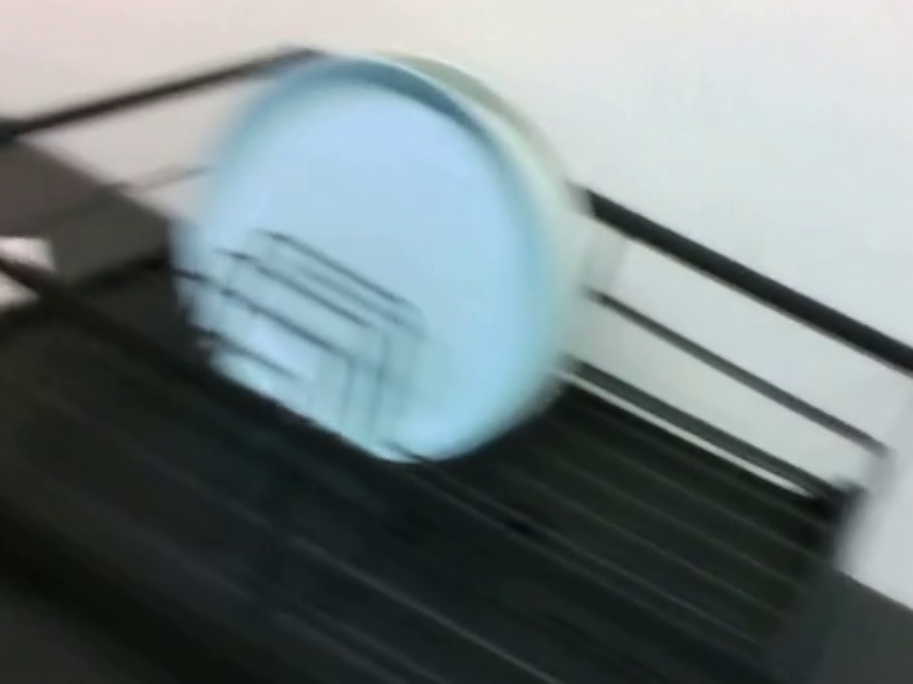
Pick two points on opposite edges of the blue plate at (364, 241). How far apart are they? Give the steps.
Real size ≈ 19.1 cm
Opposite edges: (214, 164), (560, 351)
Size in pixels = √((560 - 214)² + (351 - 164)²) = 393 px
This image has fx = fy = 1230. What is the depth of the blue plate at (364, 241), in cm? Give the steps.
Depth = focal length · real size / size in pixels = 1230 · 19.1 / 393 = 59.8 cm
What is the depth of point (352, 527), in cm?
55.5
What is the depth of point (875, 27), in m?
0.589
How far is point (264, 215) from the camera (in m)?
0.611
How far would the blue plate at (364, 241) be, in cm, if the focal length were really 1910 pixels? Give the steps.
Depth = focal length · real size / size in pixels = 1910 · 19.1 / 393 = 92.8 cm
